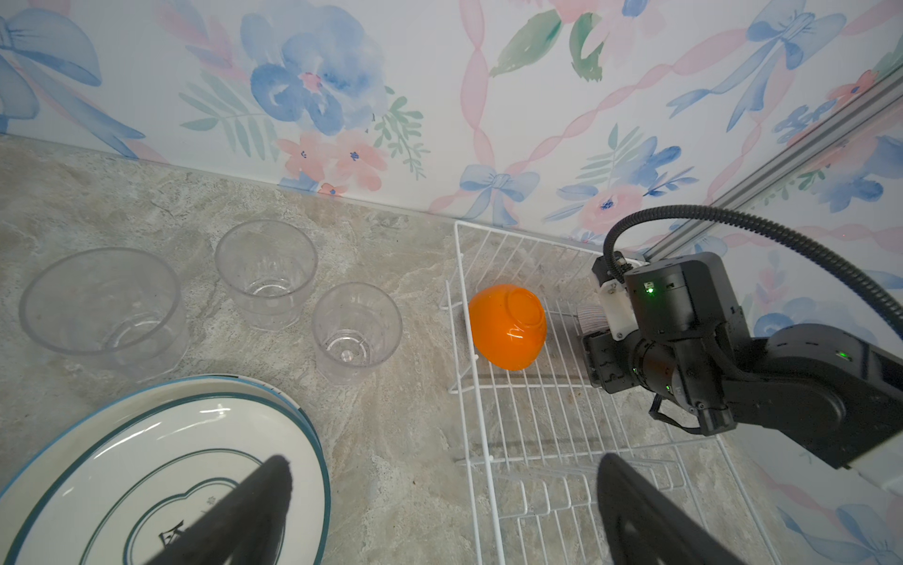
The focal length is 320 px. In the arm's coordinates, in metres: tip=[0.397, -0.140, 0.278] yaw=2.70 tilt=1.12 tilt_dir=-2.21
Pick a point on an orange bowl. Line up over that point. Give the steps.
Orange bowl: pixel (506, 309)
Going straight down, the gripper lands at: (333, 512)
Gap right in the image ≈ 0.164 m
Gap up in the image ≈ 0.198 m
Image right, in the arm's axes = (cos(yaw), sin(yaw)) = (cos(2.70), sin(2.70)) = (-0.904, 0.427)
Image up, in the arm's axes = (-sin(yaw), cos(yaw)) = (-0.427, -0.904)
Move = gap right * image right + gap up * image up = 0.164 * (-0.904, 0.427) + 0.198 * (-0.427, -0.904) = (-0.233, -0.109) m
New position = tip + move = (0.397, -0.140) + (-0.233, -0.109) = (0.164, -0.249) m
Distance to move = sqrt((-0.233)^2 + (-0.109)^2) = 0.257 m
Lined up already (within 0.02 m)? 0.257 >= 0.02, so no
